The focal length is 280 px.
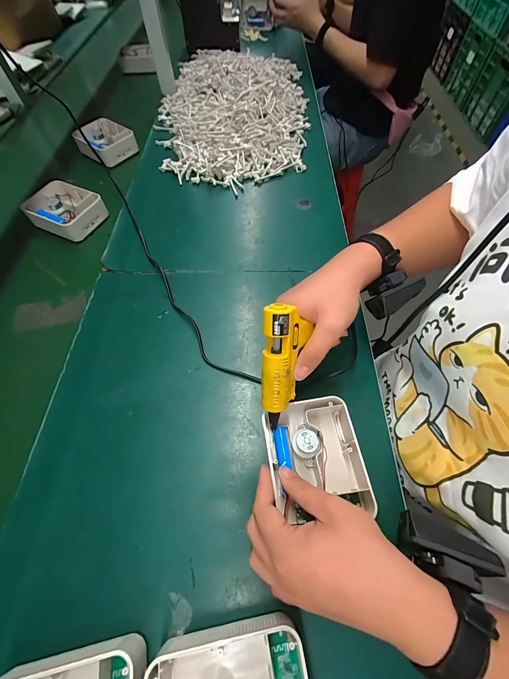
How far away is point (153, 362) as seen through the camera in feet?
1.324

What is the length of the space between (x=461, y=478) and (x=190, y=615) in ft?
0.938

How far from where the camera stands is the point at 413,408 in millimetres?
332

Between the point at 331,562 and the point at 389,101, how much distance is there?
1.248 metres

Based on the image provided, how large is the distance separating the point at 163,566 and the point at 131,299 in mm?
358

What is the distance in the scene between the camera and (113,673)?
243mm

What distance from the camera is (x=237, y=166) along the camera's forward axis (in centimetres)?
62.8

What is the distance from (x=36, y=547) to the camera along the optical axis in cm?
30.1

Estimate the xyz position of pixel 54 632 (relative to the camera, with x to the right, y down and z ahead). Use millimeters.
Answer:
(-185, 271, 263)

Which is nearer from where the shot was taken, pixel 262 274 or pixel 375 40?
pixel 262 274

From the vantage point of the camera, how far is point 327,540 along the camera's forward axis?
0.734 feet

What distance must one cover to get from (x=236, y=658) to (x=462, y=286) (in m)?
0.392

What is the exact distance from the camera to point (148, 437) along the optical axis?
1.161 ft

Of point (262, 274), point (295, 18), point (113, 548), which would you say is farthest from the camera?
point (295, 18)

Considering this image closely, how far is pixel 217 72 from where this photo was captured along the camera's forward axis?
33.42 inches

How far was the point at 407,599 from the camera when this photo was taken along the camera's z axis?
19.9 centimetres

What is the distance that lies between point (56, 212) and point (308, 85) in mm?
798

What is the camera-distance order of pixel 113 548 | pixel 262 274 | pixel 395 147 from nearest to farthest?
pixel 113 548 < pixel 262 274 < pixel 395 147

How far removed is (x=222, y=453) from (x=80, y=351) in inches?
10.03

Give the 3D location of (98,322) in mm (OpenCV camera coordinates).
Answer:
(-240, -26, 437)

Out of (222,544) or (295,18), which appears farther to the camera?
(295,18)

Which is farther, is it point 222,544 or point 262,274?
point 262,274

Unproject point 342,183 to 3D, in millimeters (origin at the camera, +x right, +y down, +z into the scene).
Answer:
(374, -660, 1204)
